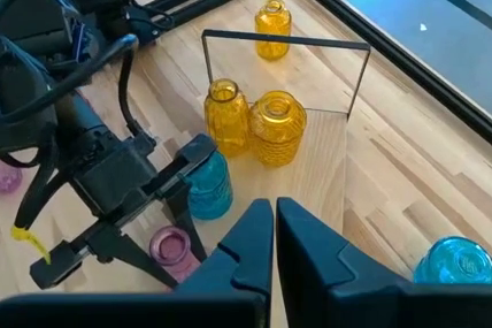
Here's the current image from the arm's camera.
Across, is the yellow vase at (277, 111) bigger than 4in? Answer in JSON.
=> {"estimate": false}
